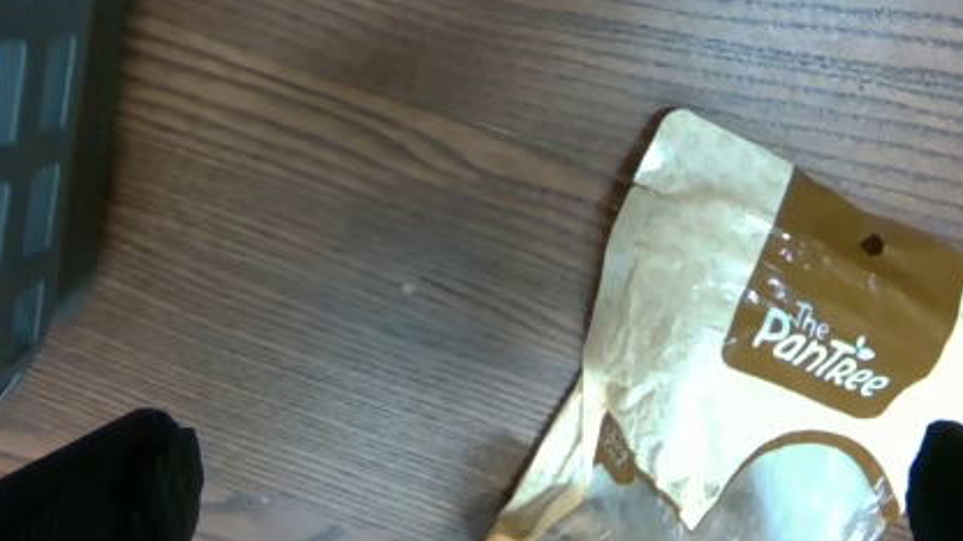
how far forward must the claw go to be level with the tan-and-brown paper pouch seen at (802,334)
roughly 113 mm
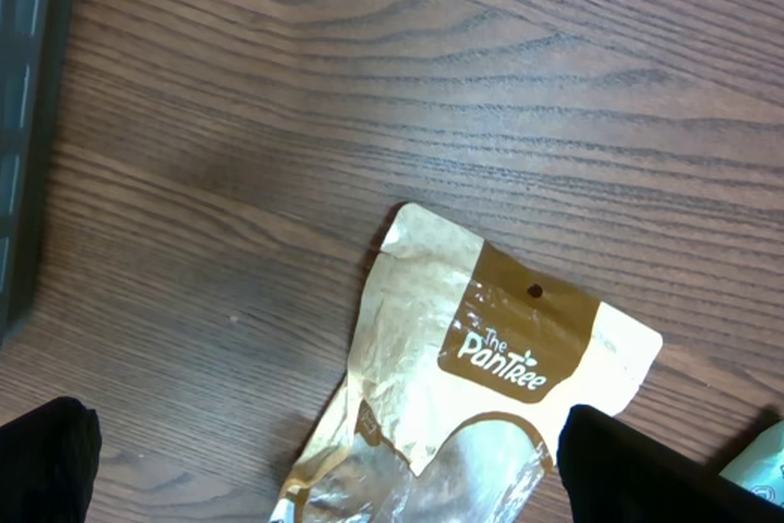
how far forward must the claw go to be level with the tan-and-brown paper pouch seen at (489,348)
roughly 113 mm
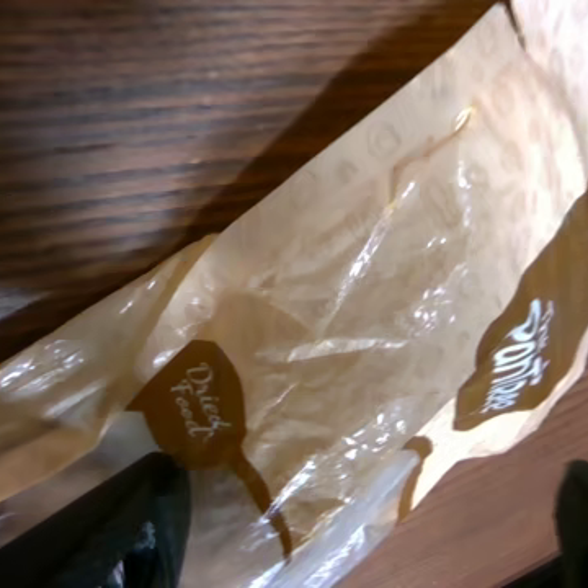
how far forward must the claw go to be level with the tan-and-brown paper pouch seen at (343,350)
roughly 16 mm
